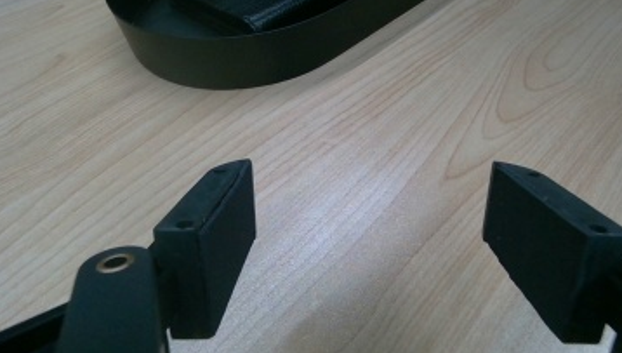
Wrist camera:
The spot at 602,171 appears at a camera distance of 15.1 cm.
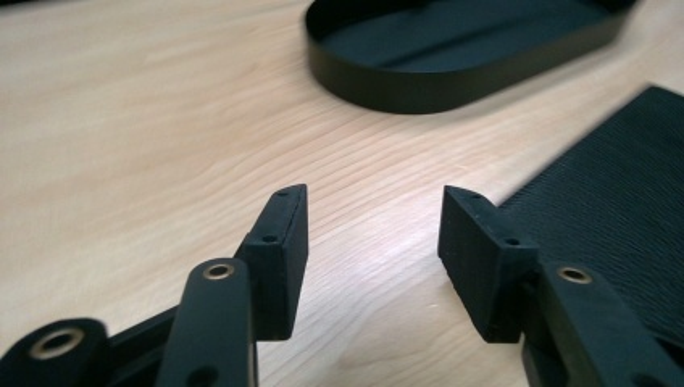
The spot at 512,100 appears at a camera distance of 24.5 cm.
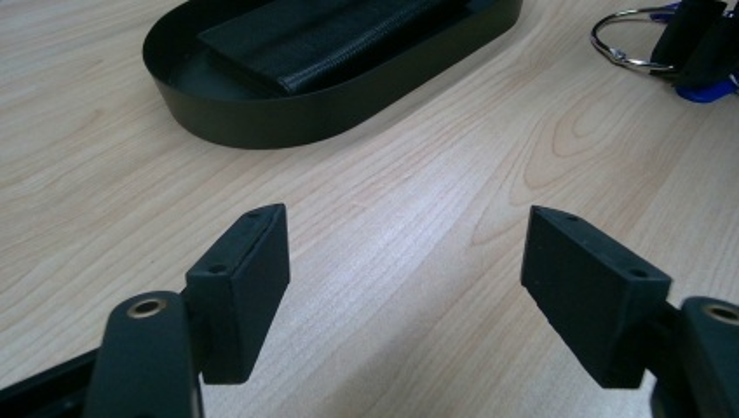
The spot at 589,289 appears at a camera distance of 7.5 cm.
